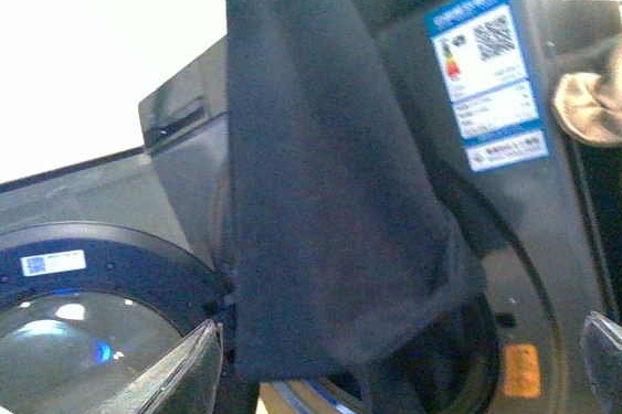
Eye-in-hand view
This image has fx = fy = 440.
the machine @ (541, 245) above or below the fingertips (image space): above
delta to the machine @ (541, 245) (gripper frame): 14.1 centimetres right / 11.7 centimetres down / 22.1 centimetres forward
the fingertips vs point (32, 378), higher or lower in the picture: higher
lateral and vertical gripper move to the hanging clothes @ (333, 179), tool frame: 2.3 centimetres left / 5.0 centimetres down
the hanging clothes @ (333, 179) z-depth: 29.5 centimetres
